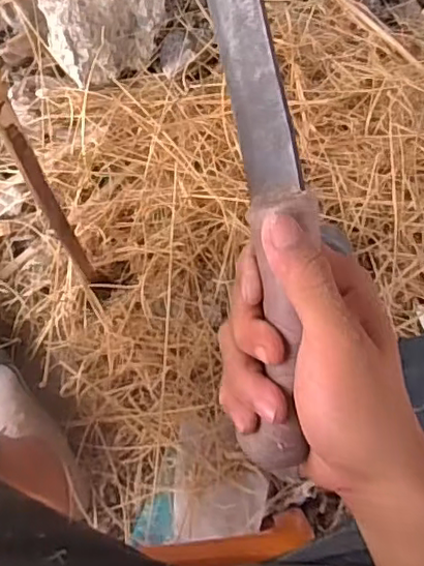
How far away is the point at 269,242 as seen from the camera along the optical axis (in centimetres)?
26.2

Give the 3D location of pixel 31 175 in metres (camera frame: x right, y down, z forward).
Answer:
(-0.170, -0.104, 0.534)

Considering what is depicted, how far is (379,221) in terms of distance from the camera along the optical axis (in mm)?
900

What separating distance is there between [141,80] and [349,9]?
420 mm

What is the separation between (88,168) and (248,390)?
65.2cm

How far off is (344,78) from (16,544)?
0.809 m

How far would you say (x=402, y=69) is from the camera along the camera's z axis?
0.960 metres

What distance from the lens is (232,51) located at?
282mm

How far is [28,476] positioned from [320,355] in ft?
1.863

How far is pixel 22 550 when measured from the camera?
1.627ft

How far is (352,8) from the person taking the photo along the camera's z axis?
1.001 m

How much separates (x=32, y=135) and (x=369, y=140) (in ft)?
1.800

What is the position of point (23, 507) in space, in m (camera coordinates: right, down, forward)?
(-0.147, 0.163, 0.504)

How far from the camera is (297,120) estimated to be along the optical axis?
920 mm

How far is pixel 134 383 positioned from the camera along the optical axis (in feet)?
2.701

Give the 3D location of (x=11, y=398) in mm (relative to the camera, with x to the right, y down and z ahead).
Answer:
(-253, 134, 786)

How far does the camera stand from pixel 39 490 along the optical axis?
2.401 feet
